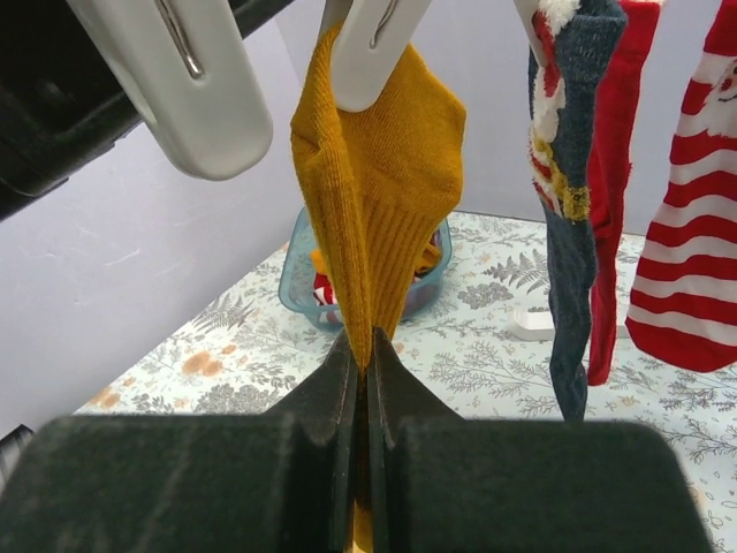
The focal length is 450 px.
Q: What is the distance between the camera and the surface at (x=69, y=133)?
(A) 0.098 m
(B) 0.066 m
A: B
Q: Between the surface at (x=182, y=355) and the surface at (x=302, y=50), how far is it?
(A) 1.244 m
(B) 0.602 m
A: B
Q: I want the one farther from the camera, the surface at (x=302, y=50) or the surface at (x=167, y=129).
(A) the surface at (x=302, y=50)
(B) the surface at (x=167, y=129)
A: A
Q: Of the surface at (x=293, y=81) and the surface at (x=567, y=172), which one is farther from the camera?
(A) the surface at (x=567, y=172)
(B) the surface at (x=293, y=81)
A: B
